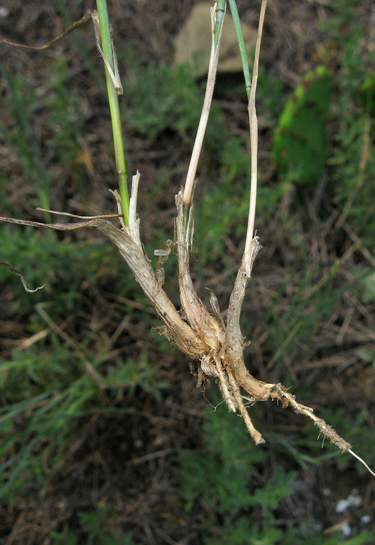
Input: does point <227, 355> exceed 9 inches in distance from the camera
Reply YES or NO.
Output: NO
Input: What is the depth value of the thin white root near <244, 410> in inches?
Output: 5.7
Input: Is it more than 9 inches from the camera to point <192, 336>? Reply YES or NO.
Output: NO
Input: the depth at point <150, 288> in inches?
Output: 6.1
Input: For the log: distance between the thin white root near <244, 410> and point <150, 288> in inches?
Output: 1.6
